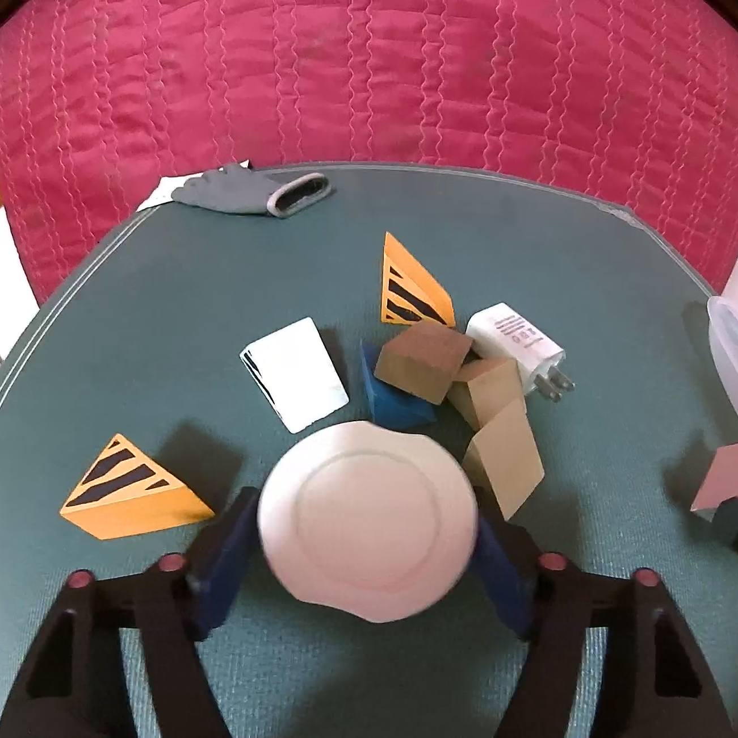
Of the white round lid-like disc and the brown block, the one with the larger depth is the brown block.
In terms of distance to the camera, between the white charger plug and the blue wedge at (x=390, y=398) the larger belongs to the white charger plug.
The width across the white card works out to 0.03 m.
The z-distance from the camera to the orange striped wedge at (x=410, y=284) is 0.17 m.
From the viewpoint of this photo, the grey glove is 0.29 m away.
